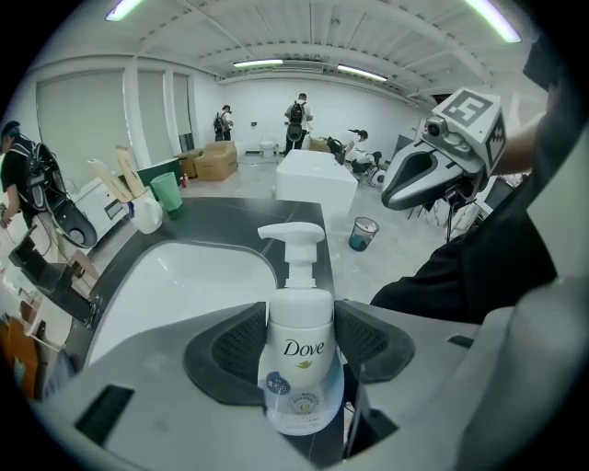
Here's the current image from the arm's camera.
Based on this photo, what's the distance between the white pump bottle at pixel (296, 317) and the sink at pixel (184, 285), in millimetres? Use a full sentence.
In the real scene, the white pump bottle at pixel (296, 317) and the sink at pixel (184, 285) are separated by 283 millimetres, point to point.
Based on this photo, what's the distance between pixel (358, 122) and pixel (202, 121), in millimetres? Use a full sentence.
In the real scene, pixel (358, 122) and pixel (202, 121) are separated by 4315 millimetres, point to point.
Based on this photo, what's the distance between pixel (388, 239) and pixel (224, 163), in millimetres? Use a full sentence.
In the real scene, pixel (388, 239) and pixel (224, 163) are separated by 2993 millimetres, point to point.
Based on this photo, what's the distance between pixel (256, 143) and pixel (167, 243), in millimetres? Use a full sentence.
In the real scene, pixel (256, 143) and pixel (167, 243) are separated by 4700 millimetres, point to point.
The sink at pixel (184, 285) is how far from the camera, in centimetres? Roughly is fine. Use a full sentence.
The sink at pixel (184, 285) is at a depth of 23 centimetres.
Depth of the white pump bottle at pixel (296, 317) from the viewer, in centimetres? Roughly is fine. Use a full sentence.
The camera is separated from the white pump bottle at pixel (296, 317) by 8 centimetres.
